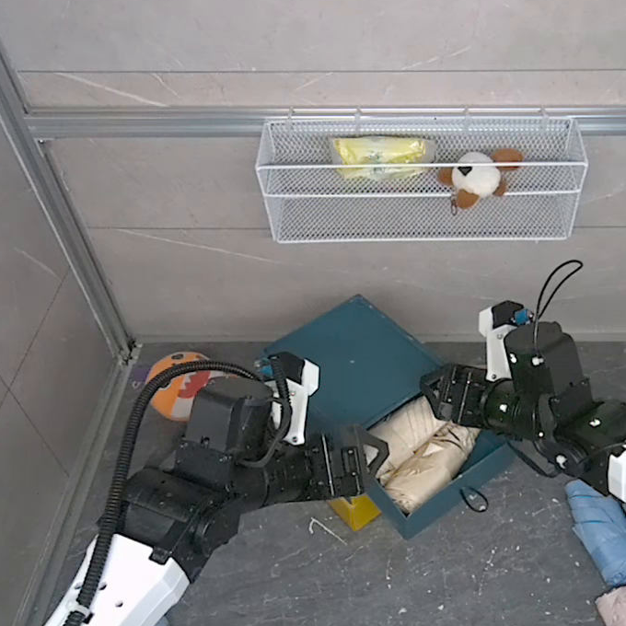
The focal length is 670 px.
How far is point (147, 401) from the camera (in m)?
0.558
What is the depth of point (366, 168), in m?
0.894
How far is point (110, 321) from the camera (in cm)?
120.0
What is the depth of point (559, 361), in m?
0.633
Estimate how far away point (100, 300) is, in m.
1.162
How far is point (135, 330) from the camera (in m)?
1.241
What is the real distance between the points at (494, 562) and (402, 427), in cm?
26.2
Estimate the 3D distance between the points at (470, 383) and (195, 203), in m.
0.581
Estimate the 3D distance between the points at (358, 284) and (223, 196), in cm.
26.9
